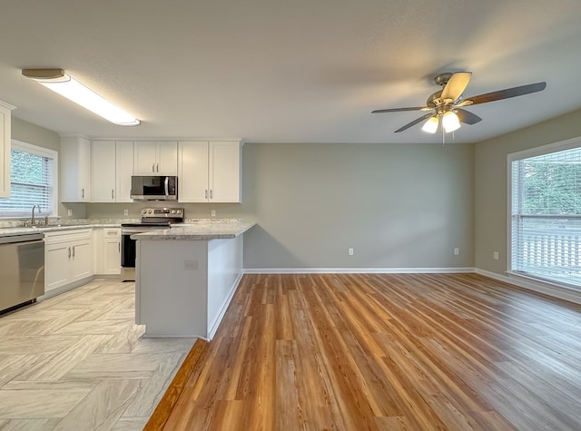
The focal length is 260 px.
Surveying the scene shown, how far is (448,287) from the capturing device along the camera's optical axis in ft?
13.4

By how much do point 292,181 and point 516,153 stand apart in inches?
145

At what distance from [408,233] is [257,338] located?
150 inches

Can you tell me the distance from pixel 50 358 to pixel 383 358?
2.58 metres

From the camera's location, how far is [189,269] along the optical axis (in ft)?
7.75

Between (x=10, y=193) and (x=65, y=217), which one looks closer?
(x=10, y=193)

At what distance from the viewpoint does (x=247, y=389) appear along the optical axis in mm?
1715

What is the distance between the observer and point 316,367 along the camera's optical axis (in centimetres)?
196

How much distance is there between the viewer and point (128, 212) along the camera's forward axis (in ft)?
16.2

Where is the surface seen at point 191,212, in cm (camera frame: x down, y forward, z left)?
(-5, 499, 188)

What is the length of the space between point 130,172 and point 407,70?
179 inches

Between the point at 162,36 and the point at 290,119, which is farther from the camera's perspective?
the point at 290,119

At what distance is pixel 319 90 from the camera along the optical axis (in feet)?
8.96

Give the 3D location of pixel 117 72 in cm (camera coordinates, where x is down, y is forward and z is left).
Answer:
(-130, 239, 156)

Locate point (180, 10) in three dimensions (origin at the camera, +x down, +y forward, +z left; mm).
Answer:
(-1285, 1656, 691)

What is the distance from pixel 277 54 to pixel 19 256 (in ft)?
11.7

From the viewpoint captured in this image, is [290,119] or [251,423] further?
[290,119]

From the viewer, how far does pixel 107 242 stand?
4.38 m

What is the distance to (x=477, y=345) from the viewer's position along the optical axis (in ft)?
7.49

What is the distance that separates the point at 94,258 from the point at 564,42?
6075 mm

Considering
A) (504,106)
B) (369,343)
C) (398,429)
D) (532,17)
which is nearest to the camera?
(398,429)

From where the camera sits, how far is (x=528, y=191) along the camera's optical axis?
162 inches

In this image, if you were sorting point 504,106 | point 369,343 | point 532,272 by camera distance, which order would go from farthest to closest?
point 532,272, point 504,106, point 369,343
